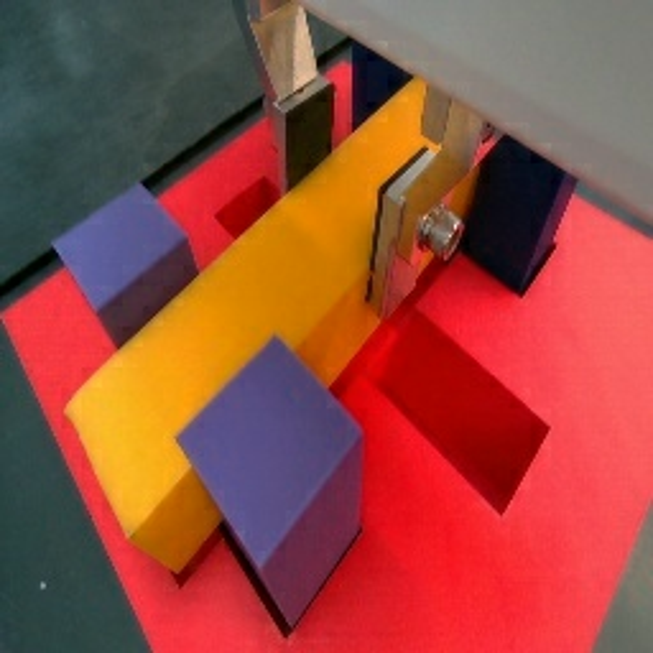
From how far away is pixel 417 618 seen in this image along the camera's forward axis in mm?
117

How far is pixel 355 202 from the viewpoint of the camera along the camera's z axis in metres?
0.137

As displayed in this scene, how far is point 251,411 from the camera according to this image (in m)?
0.091

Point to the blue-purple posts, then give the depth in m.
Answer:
(269,473), 0.084 m

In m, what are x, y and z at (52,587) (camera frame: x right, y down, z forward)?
(-0.119, 0.087, 0.177)

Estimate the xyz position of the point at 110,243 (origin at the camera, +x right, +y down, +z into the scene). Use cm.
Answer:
(-6.3, -2.0, 12.0)

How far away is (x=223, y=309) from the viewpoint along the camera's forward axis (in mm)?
117

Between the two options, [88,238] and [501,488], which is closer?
[88,238]

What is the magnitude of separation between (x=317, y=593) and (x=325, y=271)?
72 mm

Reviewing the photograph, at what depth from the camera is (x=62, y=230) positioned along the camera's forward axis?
0.903 ft

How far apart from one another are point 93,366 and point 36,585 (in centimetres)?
8.2

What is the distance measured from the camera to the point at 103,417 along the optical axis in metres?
0.102

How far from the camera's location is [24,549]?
0.608 feet

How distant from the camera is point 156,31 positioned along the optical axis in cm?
30.4

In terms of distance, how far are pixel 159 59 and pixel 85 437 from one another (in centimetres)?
27.8

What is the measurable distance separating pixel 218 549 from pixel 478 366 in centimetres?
10.9

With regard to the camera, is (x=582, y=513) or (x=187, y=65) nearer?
(x=582, y=513)

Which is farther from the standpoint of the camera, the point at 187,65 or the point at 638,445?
the point at 187,65
